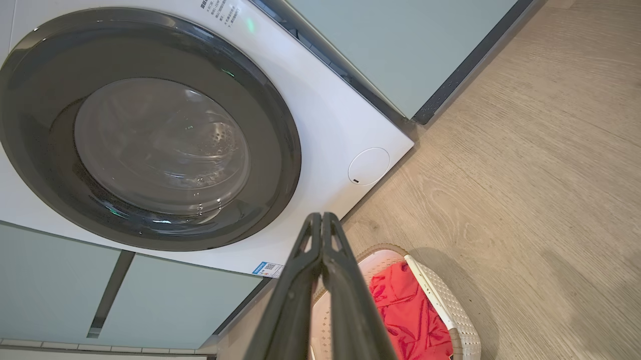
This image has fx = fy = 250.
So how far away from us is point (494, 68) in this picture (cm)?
About 54.3 centimeters.
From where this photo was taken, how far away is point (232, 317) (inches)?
About 35.5 inches.
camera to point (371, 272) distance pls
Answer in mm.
About 473 millimeters.
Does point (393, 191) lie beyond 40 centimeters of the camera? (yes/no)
Yes.
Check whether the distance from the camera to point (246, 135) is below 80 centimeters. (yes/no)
Yes.
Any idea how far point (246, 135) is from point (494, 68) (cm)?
About 56.1 centimeters.
